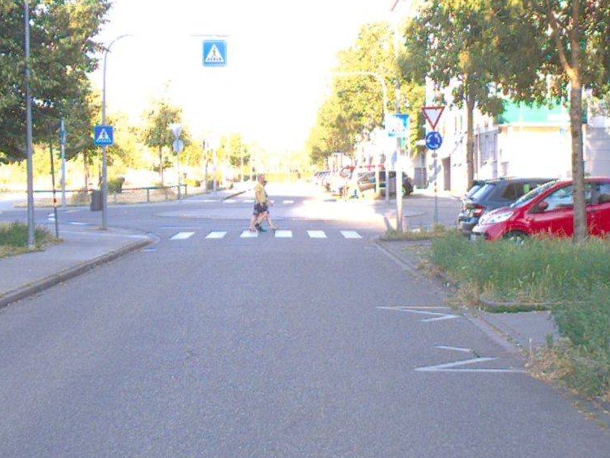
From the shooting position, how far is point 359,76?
6879 centimetres

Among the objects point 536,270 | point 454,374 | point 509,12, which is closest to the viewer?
point 454,374

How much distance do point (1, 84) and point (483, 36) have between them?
10176mm

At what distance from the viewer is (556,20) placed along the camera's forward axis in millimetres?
21389

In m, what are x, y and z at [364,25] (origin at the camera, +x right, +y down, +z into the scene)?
(3.13, -10.30, 69.62)

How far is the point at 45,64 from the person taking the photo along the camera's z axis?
29.3 metres

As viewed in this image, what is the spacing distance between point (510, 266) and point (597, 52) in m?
7.28

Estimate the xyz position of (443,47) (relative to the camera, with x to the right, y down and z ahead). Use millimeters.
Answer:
(3703, -4601, 34980)

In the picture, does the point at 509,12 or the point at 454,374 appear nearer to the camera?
the point at 454,374

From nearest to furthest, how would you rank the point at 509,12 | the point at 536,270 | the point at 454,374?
the point at 454,374 < the point at 536,270 < the point at 509,12

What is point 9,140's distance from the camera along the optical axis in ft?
96.9

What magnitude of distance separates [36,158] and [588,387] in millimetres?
20404

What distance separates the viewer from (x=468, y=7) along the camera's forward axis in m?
22.0

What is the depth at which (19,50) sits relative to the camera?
29.3 metres

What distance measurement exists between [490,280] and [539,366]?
5.95 metres

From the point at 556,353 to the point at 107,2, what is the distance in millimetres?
20174

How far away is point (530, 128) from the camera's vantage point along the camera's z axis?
6596 cm

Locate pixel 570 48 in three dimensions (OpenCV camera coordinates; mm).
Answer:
(4587, -2964, 22583)

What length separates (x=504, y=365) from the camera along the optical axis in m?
11.0

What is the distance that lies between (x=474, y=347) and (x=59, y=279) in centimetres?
1057

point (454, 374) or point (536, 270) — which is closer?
point (454, 374)

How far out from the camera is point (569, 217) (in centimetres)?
2436
